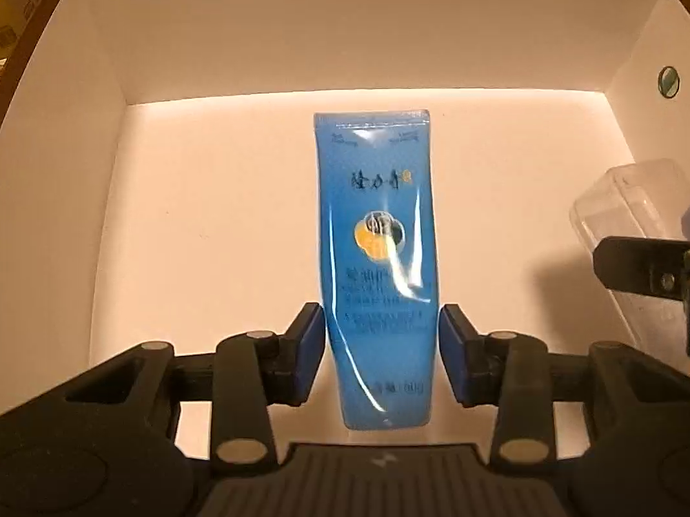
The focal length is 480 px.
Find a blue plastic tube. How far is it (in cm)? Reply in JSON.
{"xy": [378, 263], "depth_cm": 16.0}
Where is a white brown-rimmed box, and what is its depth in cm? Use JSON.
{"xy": [134, 196], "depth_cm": 24.8}
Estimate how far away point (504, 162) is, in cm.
28.6
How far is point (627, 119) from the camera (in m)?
0.30
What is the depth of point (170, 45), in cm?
24.2
